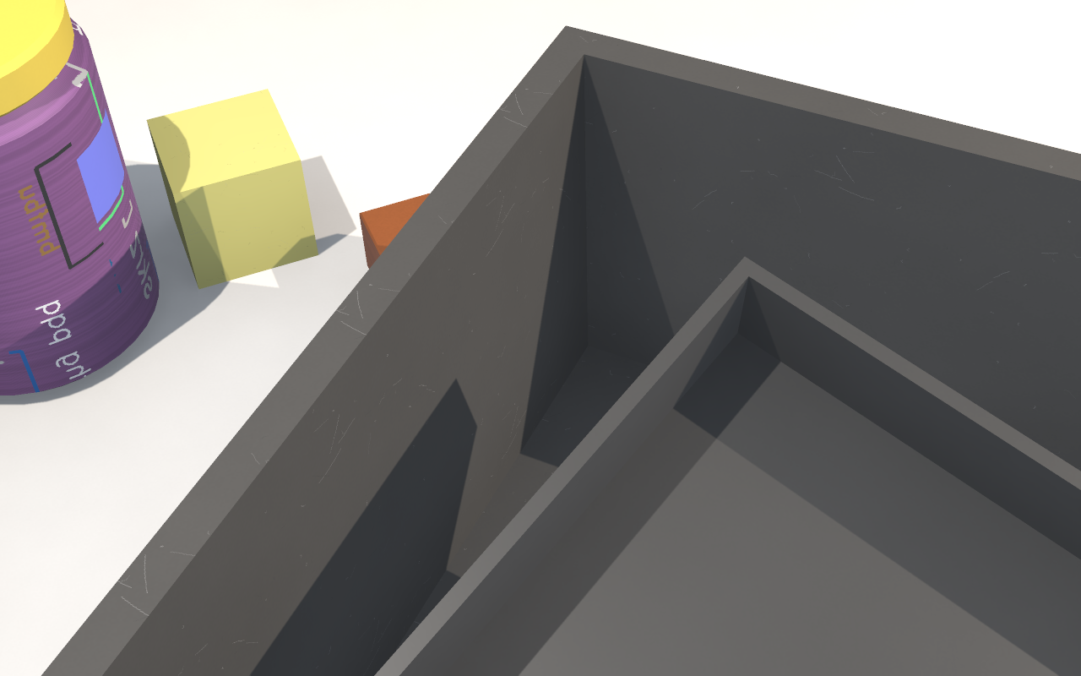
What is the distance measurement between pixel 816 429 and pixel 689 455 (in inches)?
1.27

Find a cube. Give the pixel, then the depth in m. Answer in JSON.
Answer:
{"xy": [234, 188], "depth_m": 0.508}

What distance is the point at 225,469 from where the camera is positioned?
318 millimetres

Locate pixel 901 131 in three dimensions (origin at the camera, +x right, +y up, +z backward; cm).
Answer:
(9.4, 5.4, -39.0)

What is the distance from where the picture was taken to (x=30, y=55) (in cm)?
42.5

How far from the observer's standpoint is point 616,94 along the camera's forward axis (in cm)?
42.3

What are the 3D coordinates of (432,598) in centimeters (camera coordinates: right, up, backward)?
(-3.1, -7.5, -43.4)

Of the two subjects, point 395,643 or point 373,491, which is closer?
point 373,491

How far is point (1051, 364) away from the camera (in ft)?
1.372

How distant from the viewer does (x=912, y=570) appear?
1.149 feet

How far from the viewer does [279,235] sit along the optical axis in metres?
0.529

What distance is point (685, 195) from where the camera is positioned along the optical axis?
17.21 inches

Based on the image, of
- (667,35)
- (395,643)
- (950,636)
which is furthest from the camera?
(667,35)

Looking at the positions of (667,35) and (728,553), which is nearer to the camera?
(728,553)

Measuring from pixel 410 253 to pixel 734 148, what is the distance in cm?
10.6

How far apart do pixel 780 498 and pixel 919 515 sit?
0.033 m

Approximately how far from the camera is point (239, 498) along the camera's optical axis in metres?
0.313

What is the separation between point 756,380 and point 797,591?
5.6cm
